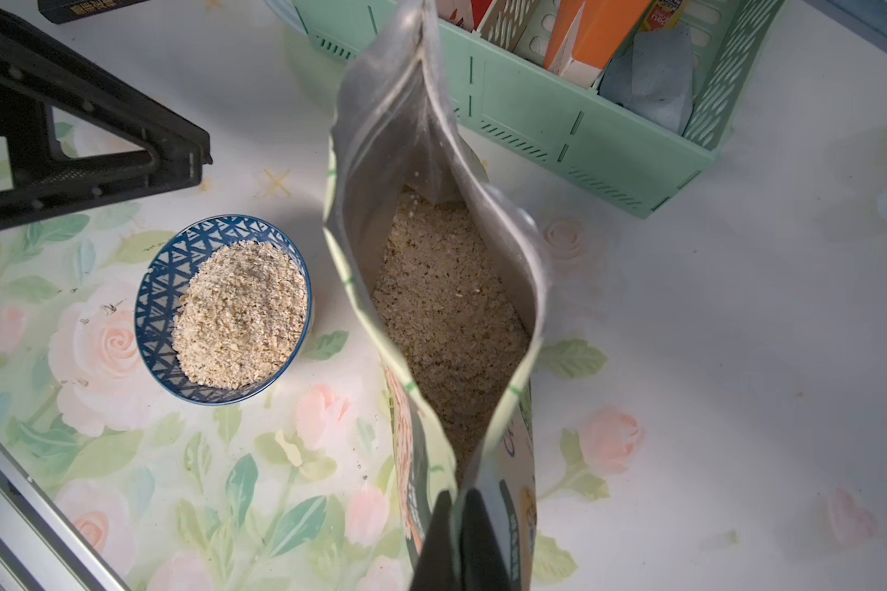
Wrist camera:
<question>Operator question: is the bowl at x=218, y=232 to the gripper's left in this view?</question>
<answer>Yes.</answer>
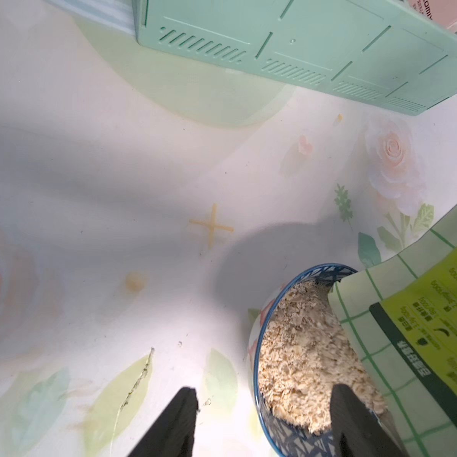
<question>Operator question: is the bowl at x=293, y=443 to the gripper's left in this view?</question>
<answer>No.</answer>
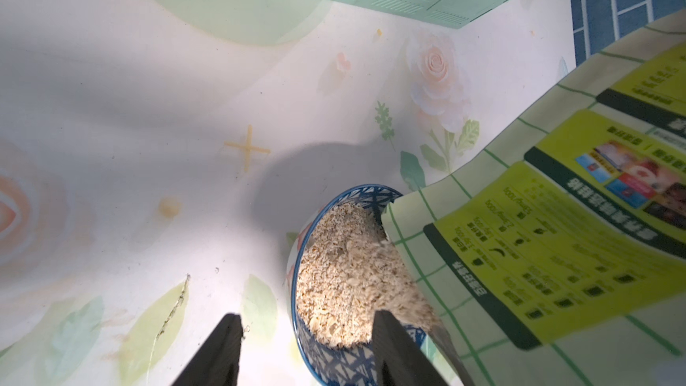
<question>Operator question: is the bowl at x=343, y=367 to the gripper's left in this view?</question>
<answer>No.</answer>
